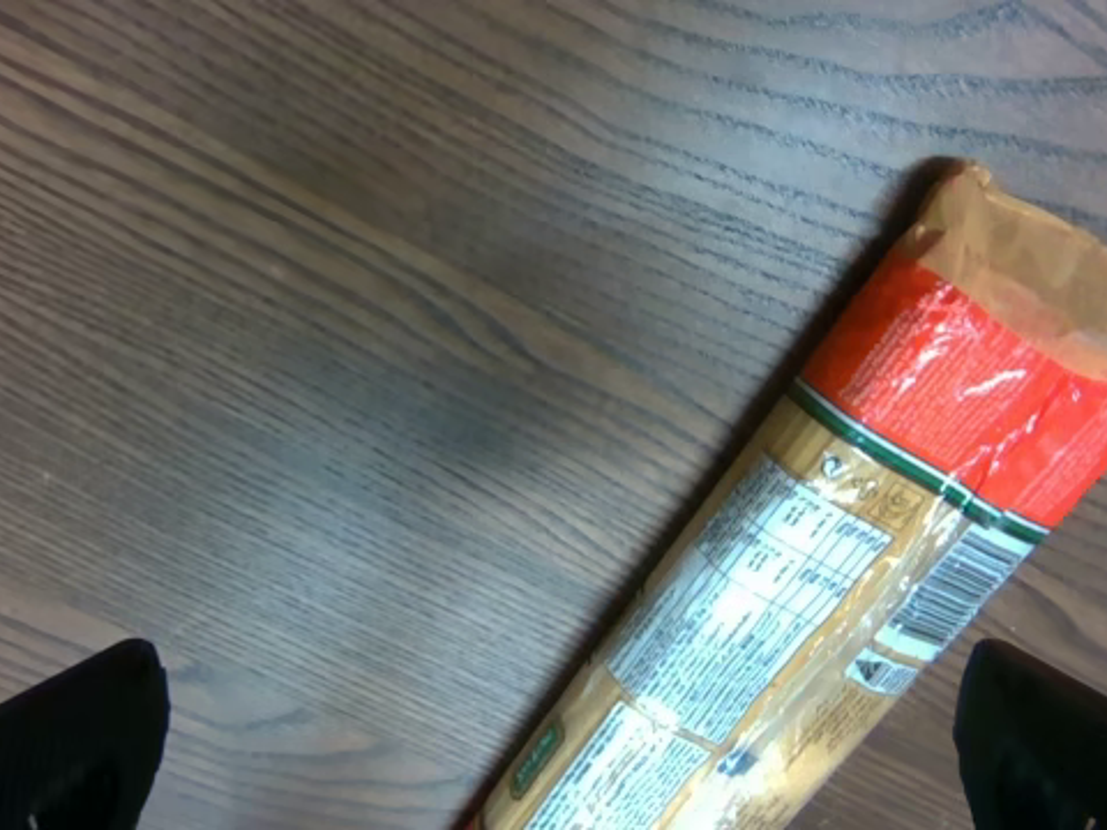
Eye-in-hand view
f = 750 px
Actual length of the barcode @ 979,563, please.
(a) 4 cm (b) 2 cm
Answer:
(a)
